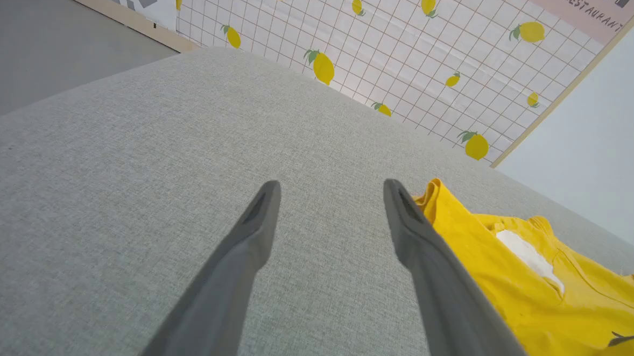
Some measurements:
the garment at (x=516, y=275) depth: 205 millimetres
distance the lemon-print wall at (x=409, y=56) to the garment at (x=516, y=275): 731 millimetres
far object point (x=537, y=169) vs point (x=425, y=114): point (x=537, y=169)
